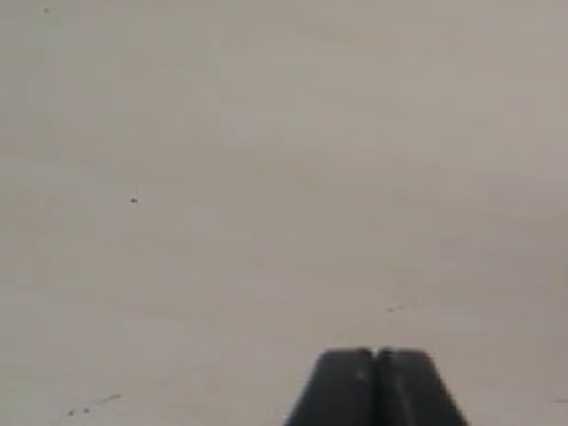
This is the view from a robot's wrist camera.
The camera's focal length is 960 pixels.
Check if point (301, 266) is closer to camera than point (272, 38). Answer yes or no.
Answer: yes
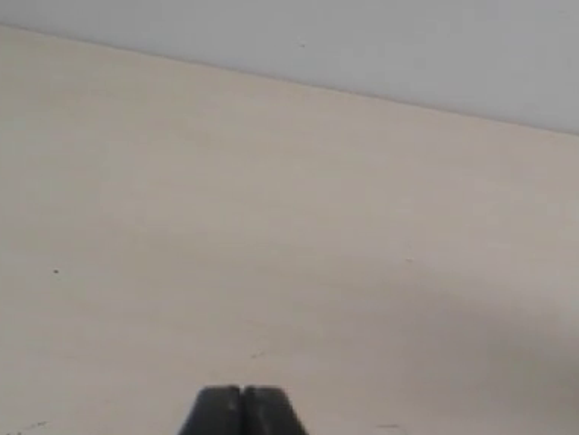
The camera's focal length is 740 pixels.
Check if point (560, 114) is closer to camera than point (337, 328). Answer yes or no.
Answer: no
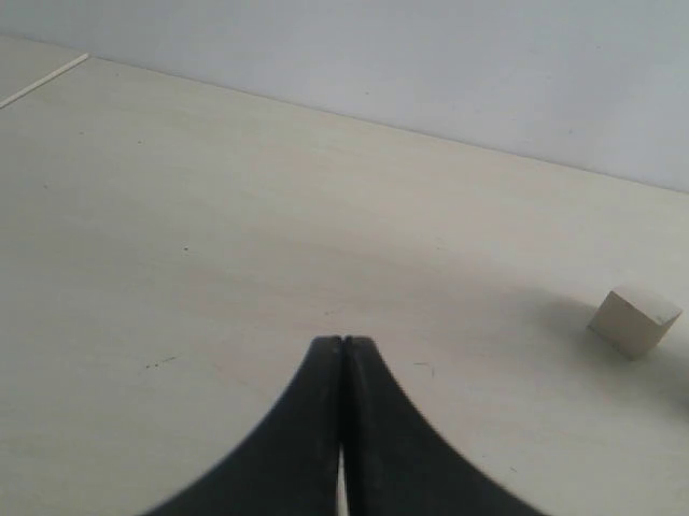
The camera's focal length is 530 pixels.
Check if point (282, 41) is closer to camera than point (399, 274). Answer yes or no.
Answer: no
